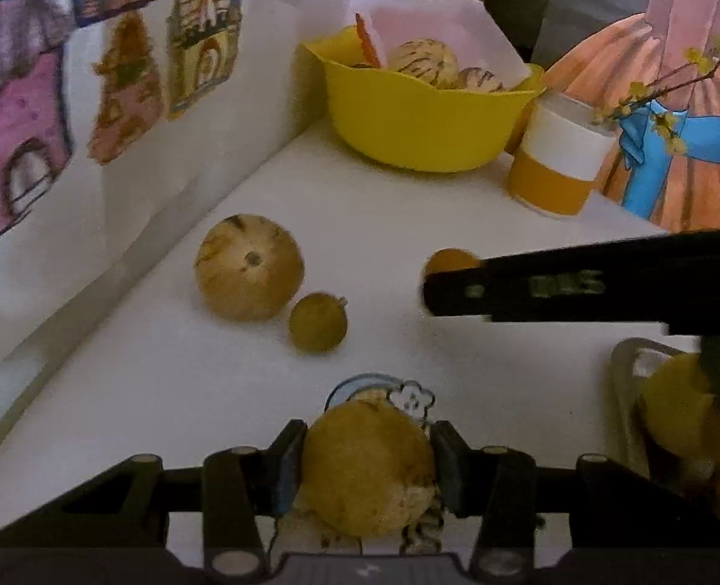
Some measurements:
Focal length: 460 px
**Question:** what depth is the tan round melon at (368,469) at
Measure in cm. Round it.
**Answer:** 13 cm.

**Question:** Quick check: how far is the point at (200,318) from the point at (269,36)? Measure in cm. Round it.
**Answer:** 21 cm.

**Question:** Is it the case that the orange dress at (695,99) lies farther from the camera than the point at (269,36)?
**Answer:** Yes.

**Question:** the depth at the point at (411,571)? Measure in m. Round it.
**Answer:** 0.05 m.

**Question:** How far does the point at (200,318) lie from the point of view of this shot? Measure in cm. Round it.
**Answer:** 21 cm.

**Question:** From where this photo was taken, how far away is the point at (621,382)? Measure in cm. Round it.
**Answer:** 22 cm.

